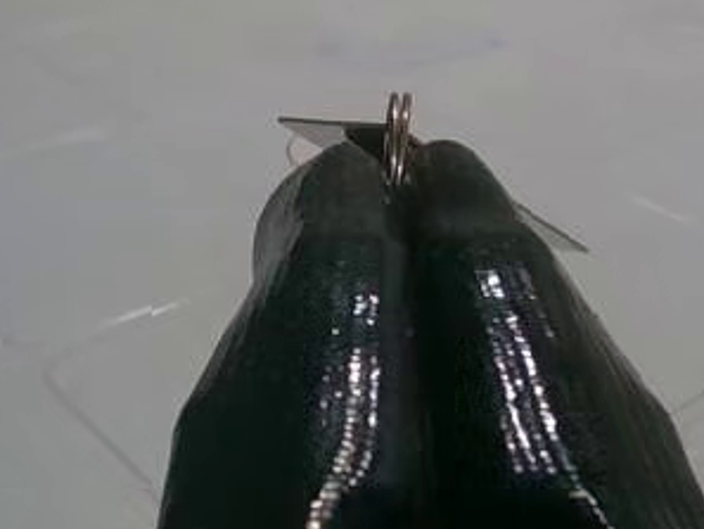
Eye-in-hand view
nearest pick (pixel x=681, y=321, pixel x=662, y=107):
pixel x=681, y=321
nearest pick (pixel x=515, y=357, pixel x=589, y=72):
pixel x=515, y=357
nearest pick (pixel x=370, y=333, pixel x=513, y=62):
pixel x=370, y=333
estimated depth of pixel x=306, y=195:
8.1cm
